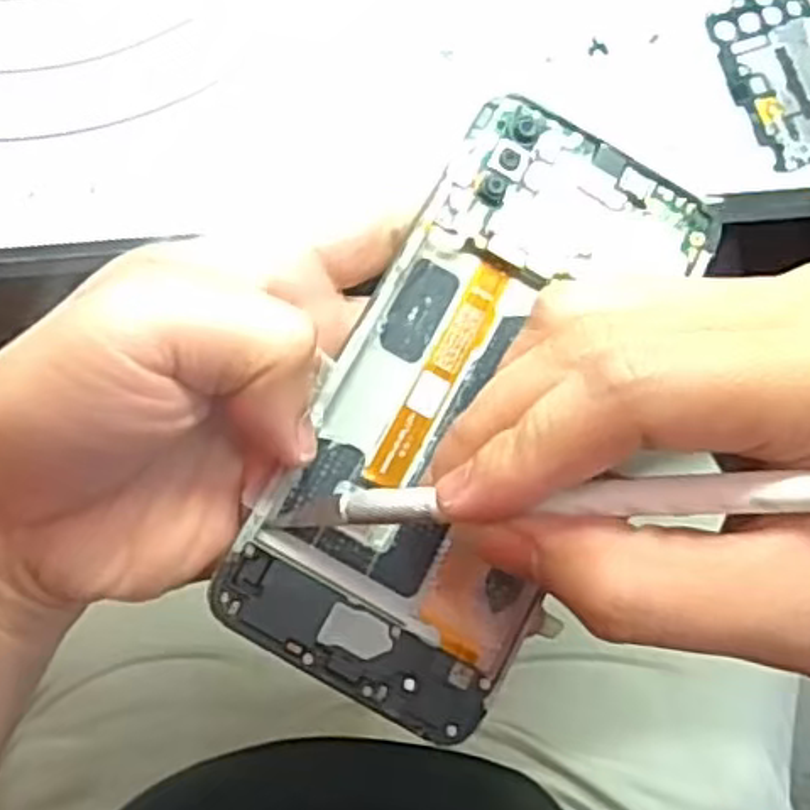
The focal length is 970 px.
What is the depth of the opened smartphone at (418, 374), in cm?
24.2
